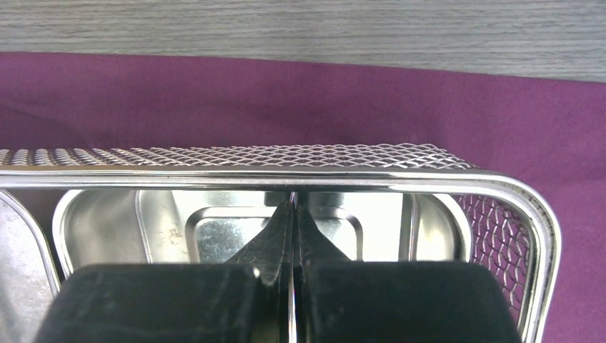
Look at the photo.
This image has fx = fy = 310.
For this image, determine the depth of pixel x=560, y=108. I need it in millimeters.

approximately 139 mm

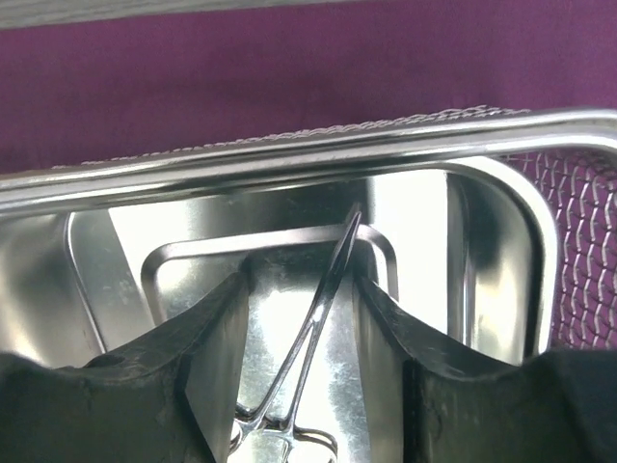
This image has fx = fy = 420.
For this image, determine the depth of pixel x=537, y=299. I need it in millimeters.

approximately 109 mm

